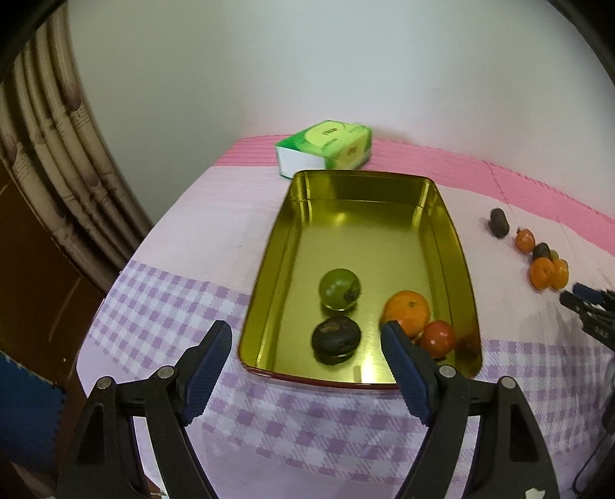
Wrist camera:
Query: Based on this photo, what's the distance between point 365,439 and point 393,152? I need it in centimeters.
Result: Estimated: 44.7 centimeters.
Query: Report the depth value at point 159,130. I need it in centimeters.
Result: Its depth is about 54.6 centimeters.
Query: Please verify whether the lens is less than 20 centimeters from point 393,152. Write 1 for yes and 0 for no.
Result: 0
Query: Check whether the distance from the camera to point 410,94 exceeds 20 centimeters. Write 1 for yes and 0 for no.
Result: 1
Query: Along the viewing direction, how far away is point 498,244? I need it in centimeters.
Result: Around 23.9 centimeters.
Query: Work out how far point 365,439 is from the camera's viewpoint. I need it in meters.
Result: 0.142 meters from the camera.
